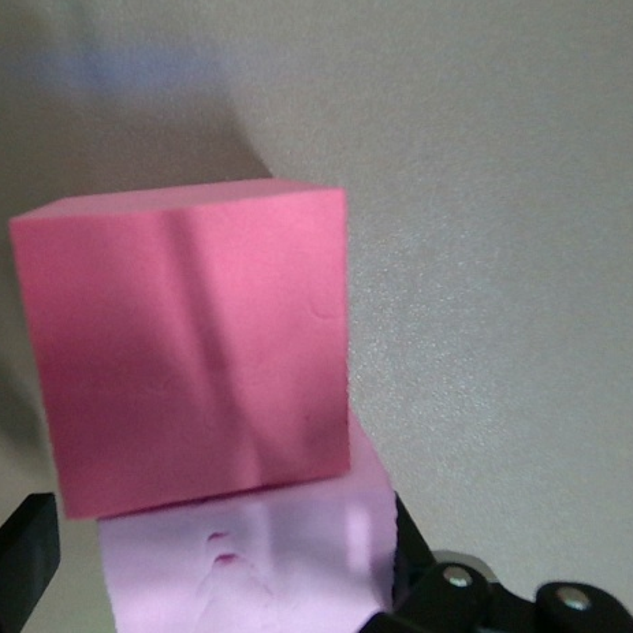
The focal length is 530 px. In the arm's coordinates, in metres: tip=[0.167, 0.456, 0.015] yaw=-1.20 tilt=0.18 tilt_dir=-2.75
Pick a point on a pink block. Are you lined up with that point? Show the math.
Pink block: at (246, 573)
Spot straight below the gripper: (214, 499)
Error right in the picture ≈ 0.010 m
Error up in the picture ≈ 0.013 m (measured parallel to the ground, though from here the point appears below the landing spot)
Picture right, in the arm's axes = (cos(yaw), sin(yaw)) = (cos(-1.20), sin(-1.20)) = (0.362, -0.932)
Picture up, in the arm's axes = (-sin(yaw), cos(yaw)) = (0.932, 0.362)
Move = error right · picture right + error up · picture up = 0.010 · (0.362, -0.932) + 0.013 · (0.932, 0.362) = (0.016, -0.005) m
Goal = tip + move = (0.167, 0.456) + (0.016, -0.005) = (0.183, 0.451) m
Length of the move = √(0.016² + (-0.005)²) = 0.017 m
Lined up (within 0.02 m)? 0.017 < 0.02, so yes
